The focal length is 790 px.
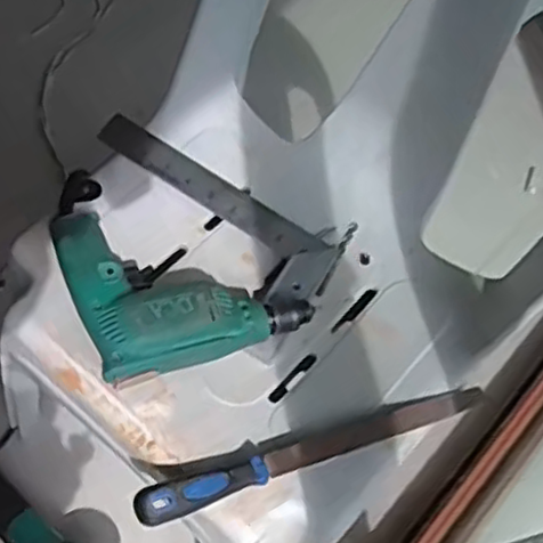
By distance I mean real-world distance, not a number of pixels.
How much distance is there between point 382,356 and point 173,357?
0.195m

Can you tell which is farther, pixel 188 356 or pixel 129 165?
pixel 129 165

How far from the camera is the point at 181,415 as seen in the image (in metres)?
0.649

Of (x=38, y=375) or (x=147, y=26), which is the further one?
(x=147, y=26)

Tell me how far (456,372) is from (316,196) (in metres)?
0.216

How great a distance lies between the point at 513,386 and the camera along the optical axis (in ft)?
4.057

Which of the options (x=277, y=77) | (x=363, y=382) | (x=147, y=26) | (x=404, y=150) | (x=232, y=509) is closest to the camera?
(x=232, y=509)

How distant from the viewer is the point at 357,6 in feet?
5.416

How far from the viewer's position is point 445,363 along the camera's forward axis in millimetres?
714

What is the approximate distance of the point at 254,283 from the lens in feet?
2.506

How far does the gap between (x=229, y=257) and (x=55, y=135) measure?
32.56 inches

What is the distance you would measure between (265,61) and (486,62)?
1.048 m

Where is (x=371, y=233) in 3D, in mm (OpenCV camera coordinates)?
(94, -37, 789)

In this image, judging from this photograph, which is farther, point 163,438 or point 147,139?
point 147,139

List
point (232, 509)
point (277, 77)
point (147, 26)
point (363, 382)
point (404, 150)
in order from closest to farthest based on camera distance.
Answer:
point (232, 509) < point (363, 382) < point (404, 150) < point (147, 26) < point (277, 77)

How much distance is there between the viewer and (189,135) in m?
0.782

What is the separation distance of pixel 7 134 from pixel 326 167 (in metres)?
1.054

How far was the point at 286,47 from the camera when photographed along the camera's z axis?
65.55 inches

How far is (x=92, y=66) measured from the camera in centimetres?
145.7

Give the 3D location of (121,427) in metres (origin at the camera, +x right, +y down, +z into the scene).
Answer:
(-0.123, 0.128, 0.634)

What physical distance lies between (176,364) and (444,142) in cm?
31.7

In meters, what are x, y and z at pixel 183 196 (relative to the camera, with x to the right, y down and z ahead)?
(-0.086, -0.072, 0.757)

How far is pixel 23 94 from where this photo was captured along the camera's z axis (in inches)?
60.06
